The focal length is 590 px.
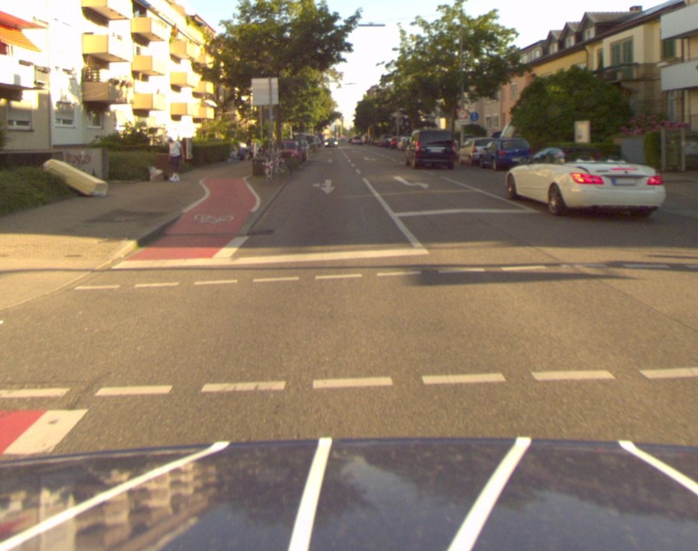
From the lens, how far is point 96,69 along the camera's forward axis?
31066mm

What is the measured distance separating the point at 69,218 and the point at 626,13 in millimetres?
42284

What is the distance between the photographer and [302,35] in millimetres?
25985

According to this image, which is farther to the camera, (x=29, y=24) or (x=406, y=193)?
(x=29, y=24)

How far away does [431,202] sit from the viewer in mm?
13754

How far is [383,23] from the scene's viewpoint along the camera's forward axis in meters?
32.0

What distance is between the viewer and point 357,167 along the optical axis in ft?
91.0

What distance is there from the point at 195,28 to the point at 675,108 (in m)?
43.3

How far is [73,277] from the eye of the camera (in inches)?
315

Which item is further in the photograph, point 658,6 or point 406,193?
point 658,6

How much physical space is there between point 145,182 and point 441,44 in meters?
24.4

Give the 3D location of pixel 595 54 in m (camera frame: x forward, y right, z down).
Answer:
(40.03, 17.47, -15.61)

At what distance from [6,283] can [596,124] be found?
2979cm

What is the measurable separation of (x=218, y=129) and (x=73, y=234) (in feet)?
144

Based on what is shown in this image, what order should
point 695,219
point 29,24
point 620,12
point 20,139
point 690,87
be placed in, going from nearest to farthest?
point 695,219
point 29,24
point 20,139
point 690,87
point 620,12

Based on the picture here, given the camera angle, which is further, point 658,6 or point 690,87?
point 658,6

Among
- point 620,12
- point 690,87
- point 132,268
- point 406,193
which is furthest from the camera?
point 620,12

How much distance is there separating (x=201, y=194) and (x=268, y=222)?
5.33 metres

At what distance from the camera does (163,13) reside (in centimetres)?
4425

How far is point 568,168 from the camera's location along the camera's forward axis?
1086 centimetres

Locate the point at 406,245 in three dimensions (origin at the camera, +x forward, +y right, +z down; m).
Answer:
(8.96, 0.85, -0.48)

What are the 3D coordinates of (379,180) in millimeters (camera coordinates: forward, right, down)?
(19924, 1014, -3252)

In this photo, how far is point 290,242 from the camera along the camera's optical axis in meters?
10.4
